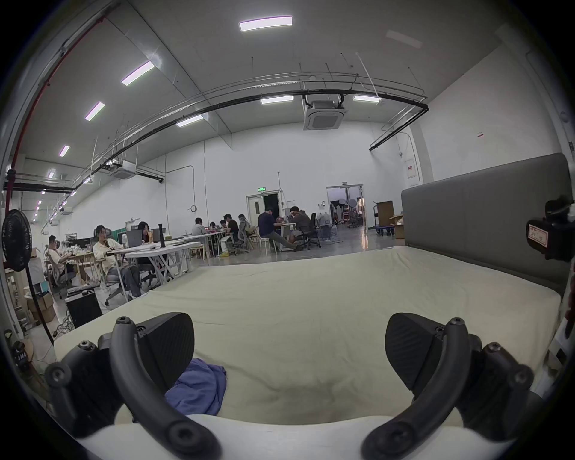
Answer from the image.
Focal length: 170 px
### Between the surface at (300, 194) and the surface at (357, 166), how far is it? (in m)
2.94 m

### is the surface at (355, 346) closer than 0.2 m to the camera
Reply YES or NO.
NO

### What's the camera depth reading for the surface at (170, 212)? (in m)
7.20 m

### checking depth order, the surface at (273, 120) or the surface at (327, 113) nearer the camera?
The surface at (327, 113)

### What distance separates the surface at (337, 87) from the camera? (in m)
4.11 m

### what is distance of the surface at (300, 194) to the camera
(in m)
7.09 m

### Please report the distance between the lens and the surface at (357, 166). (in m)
6.91 m

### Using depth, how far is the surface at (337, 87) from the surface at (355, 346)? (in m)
6.40 m

